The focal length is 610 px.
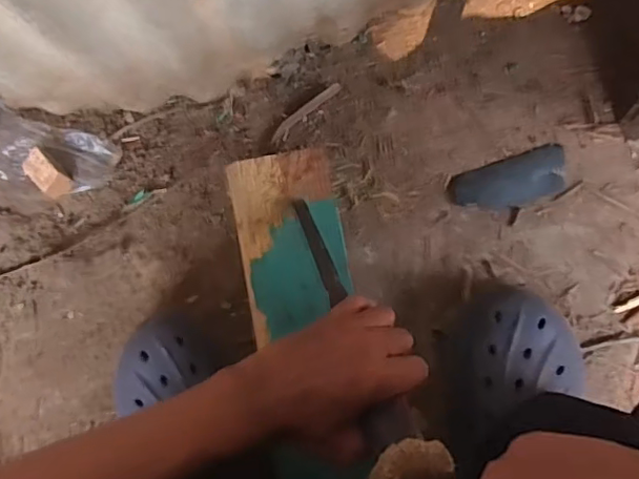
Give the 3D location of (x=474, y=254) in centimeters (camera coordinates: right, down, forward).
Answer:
(14.7, 1.6, 60.2)

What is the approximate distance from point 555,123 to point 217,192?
0.335 metres

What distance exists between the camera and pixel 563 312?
0.607 metres

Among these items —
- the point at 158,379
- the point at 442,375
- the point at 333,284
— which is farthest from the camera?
the point at 442,375

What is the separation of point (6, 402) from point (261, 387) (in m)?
0.346

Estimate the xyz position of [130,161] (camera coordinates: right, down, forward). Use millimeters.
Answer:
(-202, -83, 629)

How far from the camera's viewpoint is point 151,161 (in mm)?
627

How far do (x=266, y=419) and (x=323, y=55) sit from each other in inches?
15.45

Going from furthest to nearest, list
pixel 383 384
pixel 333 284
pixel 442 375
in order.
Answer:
pixel 442 375 → pixel 333 284 → pixel 383 384

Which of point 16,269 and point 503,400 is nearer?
point 503,400

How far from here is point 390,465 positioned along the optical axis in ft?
1.150

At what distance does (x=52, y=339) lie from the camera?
586mm

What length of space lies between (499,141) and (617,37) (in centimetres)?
15.5

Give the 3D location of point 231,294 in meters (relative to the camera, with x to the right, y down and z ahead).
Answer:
(-0.088, 0.055, 0.590)

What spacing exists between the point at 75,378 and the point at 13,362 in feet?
0.219

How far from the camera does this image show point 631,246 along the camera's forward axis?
24.31 inches

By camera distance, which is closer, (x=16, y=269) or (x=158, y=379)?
(x=158, y=379)

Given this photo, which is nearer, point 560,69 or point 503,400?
point 503,400

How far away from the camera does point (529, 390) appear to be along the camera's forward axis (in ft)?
1.762

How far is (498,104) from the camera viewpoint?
2.034 feet

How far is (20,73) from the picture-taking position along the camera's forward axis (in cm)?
52.4

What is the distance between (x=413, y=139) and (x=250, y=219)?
0.188 m

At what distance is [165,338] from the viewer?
52.6 centimetres
